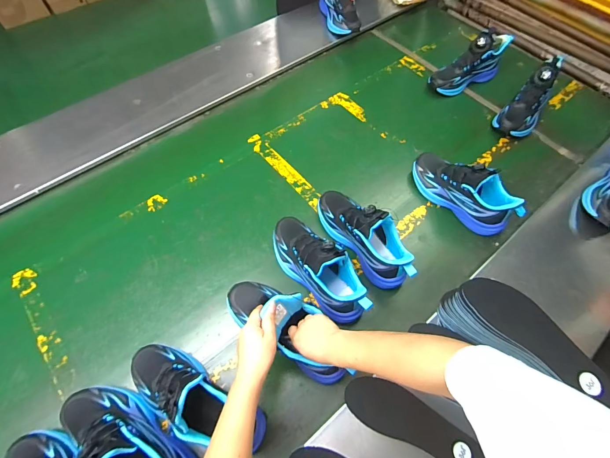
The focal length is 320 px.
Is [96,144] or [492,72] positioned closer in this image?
[96,144]

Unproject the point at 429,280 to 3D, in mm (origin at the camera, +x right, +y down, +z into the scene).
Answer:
(262, 108, 674)

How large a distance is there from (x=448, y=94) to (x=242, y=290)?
2.759 feet

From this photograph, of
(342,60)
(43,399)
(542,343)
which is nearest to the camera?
(542,343)

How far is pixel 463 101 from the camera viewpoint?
99.7 cm

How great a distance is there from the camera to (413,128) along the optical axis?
90.9cm

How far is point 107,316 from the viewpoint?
630 mm

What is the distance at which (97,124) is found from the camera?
85.5 cm

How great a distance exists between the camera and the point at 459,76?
0.939m

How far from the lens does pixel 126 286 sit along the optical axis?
660 millimetres

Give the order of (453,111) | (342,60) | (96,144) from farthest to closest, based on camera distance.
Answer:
(342,60) → (453,111) → (96,144)

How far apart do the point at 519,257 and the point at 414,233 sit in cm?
21.8

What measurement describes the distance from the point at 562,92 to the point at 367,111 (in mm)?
634

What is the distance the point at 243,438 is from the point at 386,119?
0.839 metres

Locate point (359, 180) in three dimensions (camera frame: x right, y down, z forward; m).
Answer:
(0.137, -0.121, 0.809)

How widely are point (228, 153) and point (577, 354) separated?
0.795 m

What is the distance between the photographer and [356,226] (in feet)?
2.060

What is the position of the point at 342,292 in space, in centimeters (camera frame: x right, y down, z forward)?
(7.4, 12.7, 64.0)

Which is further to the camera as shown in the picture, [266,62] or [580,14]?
[580,14]

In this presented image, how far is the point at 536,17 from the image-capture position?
120.0 centimetres

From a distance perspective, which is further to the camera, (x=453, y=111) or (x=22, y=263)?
(x=453, y=111)

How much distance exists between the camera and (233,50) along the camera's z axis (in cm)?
99.7

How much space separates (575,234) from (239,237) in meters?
0.781
